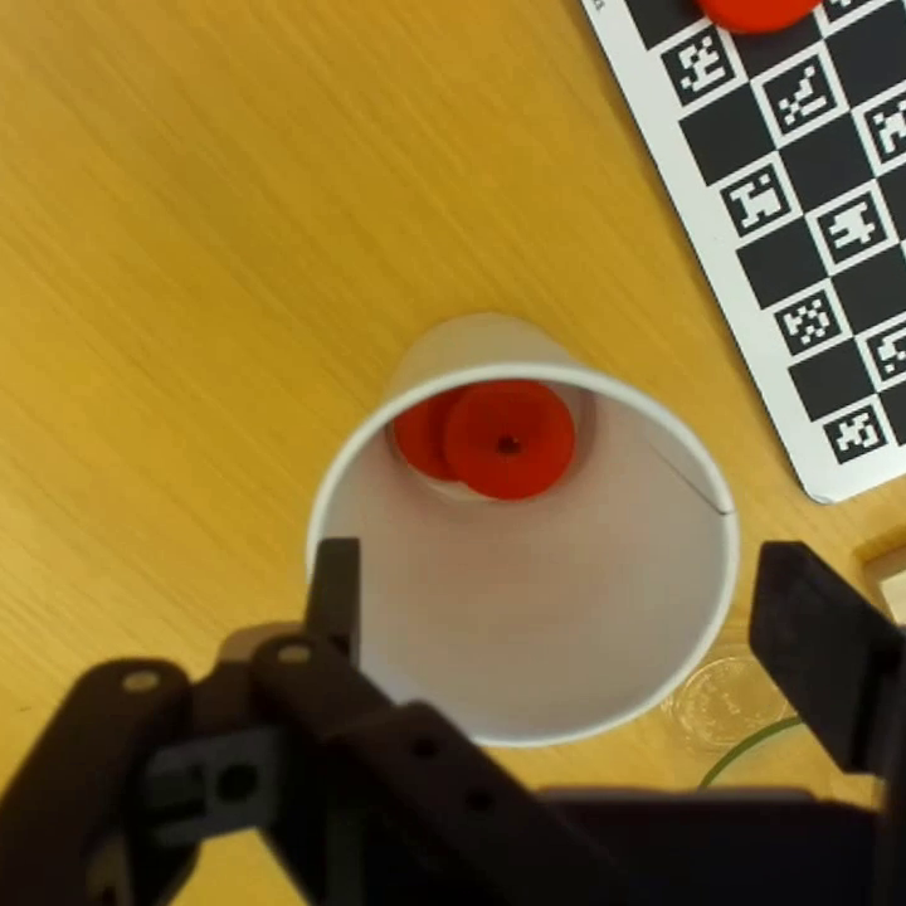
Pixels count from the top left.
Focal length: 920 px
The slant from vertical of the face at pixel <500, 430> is 88°.
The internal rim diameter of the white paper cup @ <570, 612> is 3.2 inches.
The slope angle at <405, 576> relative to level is 85°.
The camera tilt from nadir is 22°.
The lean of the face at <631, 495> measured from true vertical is 7°.
